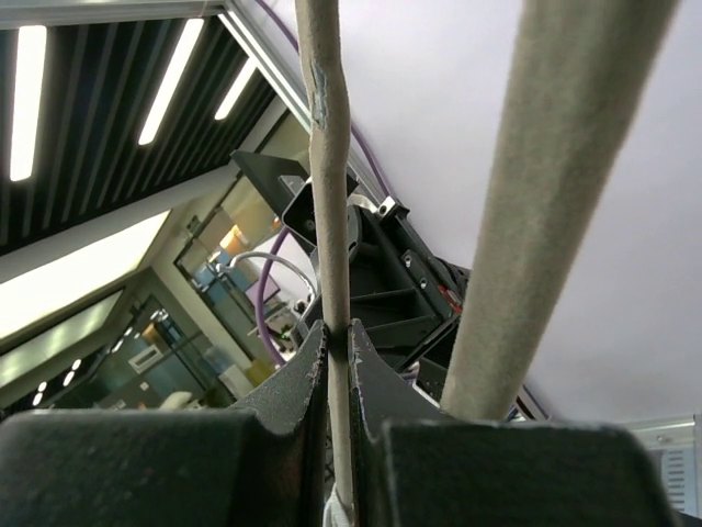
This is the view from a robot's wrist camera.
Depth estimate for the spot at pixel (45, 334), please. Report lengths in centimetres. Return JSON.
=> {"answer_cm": 420.0}
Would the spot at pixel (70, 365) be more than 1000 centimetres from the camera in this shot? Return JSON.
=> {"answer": false}
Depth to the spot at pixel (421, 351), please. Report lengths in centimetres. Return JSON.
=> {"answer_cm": 24.8}
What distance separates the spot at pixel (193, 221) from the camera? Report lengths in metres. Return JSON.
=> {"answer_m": 4.829}
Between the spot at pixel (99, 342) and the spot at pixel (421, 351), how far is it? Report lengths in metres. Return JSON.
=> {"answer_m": 5.244}
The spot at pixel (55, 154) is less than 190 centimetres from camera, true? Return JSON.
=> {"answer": false}
